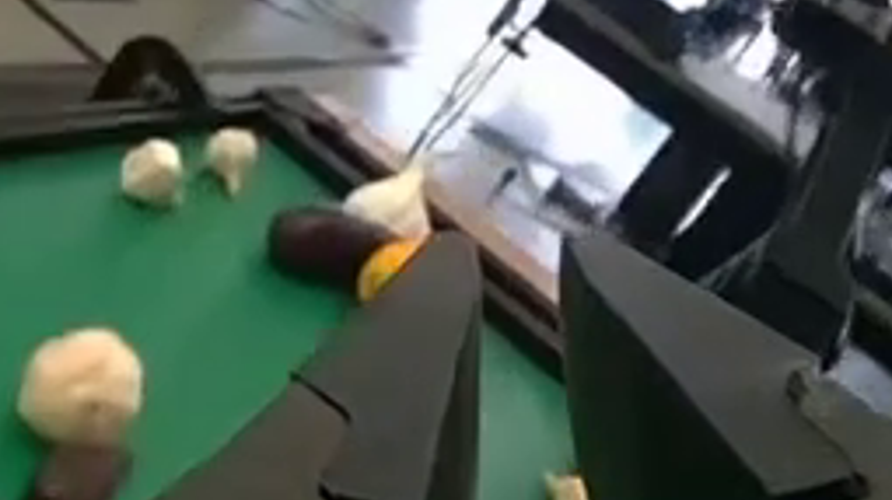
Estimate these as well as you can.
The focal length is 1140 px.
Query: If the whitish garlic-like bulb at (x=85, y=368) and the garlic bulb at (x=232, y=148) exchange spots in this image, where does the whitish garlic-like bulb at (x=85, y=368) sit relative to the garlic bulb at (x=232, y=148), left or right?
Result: Right.
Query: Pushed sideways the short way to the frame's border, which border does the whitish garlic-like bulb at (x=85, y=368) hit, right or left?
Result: Left.
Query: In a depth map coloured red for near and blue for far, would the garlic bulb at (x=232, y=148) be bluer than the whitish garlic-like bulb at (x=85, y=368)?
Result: Yes.
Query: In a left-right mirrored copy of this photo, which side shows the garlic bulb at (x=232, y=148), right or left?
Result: Right.
